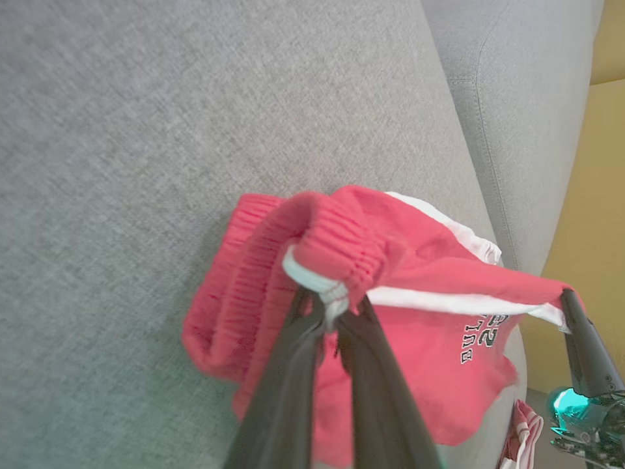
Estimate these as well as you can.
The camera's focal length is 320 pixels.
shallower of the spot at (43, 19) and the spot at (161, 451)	the spot at (43, 19)
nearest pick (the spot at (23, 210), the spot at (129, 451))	the spot at (23, 210)
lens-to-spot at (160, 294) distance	13 cm
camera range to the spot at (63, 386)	11 cm
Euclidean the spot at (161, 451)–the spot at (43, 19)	16 cm
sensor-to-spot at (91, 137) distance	11 cm
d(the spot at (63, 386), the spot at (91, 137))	8 cm
